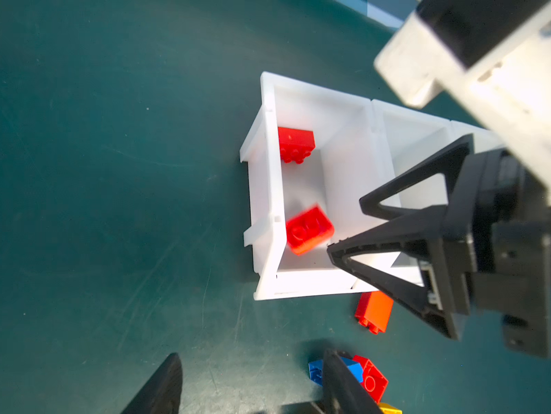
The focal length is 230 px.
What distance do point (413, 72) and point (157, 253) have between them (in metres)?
0.21

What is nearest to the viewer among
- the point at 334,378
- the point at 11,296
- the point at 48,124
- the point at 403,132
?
the point at 334,378

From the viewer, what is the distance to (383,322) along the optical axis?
0.26m

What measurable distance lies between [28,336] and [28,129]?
0.16 metres

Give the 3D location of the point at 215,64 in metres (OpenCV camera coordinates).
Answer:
(-0.075, -0.160, 0.285)

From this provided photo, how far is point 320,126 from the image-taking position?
271 millimetres

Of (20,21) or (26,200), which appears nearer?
(26,200)

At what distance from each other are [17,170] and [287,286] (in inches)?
9.70

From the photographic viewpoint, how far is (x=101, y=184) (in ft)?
0.64

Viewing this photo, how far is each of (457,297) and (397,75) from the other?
0.09m

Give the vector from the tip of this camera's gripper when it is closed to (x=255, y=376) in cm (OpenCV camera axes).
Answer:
(-0.9, 9.0, 11.5)

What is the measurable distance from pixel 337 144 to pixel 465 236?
19.7 centimetres

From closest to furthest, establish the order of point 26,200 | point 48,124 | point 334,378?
point 334,378
point 26,200
point 48,124

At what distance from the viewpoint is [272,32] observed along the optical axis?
33.9 cm

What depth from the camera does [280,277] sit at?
0.20 m

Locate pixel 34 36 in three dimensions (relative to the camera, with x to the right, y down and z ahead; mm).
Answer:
(-231, -153, 208)

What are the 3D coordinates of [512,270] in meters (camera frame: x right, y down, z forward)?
(0.088, 0.022, 0.095)

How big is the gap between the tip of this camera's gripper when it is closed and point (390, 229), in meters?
0.09

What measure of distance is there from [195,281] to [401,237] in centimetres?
16.9

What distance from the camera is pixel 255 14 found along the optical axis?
33.6cm

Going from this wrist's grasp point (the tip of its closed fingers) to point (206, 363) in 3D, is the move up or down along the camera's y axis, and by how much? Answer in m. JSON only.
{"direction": "down", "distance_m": 0.072}

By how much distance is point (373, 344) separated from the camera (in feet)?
0.88

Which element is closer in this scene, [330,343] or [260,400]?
[260,400]

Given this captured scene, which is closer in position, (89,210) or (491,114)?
(491,114)

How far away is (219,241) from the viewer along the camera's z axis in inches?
8.91

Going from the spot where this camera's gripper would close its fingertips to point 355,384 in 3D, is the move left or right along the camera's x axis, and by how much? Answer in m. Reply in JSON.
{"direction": "right", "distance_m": 0.036}

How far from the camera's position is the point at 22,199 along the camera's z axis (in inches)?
6.64
